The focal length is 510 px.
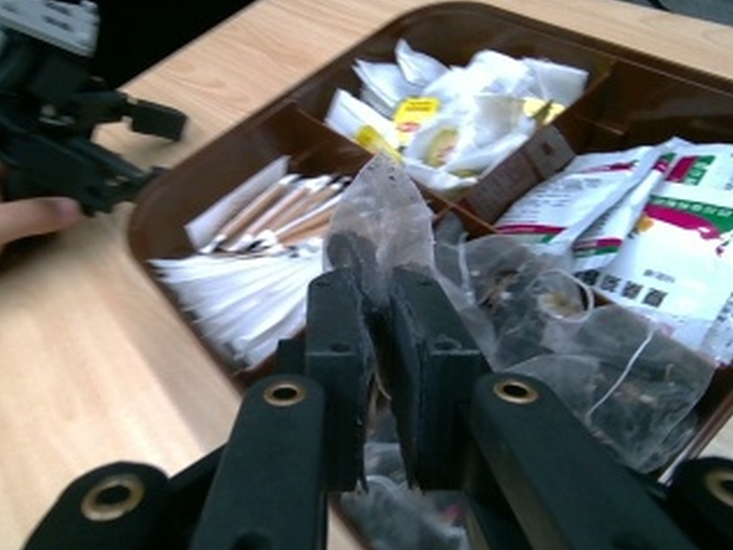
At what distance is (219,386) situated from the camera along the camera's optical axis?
0.848 ft

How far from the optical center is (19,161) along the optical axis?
269 mm

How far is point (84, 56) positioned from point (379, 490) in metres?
0.268

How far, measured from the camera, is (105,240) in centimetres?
33.4

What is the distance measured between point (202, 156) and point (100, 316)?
119 millimetres

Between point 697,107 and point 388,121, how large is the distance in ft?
0.494

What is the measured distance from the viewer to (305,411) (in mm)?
68

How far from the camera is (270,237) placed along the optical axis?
26.0cm

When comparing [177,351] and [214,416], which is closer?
[214,416]

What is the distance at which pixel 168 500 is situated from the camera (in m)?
0.058

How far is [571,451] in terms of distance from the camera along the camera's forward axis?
62mm

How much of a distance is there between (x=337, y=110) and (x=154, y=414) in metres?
0.200

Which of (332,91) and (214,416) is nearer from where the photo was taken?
(214,416)

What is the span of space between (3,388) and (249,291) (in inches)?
6.98

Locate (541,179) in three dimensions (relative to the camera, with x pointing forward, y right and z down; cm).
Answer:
(28.7, 9.6, -5.3)

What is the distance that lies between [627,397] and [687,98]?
0.161 m

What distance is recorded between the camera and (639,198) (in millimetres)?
222

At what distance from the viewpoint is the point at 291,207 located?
275 mm

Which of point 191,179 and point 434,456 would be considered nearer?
point 434,456

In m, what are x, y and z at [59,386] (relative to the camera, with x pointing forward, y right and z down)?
(0.272, -0.174, 0.063)

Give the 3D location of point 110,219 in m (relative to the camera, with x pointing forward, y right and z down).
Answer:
(0.345, -0.183, -0.040)

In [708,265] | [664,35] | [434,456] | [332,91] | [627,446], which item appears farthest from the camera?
[664,35]

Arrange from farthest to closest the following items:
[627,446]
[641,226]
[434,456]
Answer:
[641,226] > [627,446] > [434,456]
